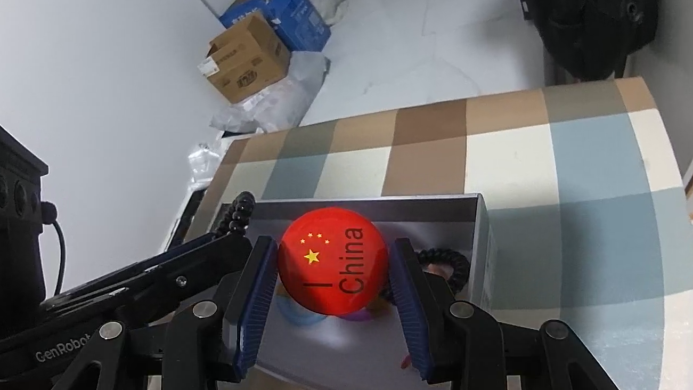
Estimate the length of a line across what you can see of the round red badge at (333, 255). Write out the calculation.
Physical size ≈ 4.0 cm
Edge pixels: (333, 206), (333, 316)
Size in pixels = 316 - 206 = 110 px
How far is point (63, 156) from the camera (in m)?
0.722
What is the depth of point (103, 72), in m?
0.833
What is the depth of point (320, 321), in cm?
19.7
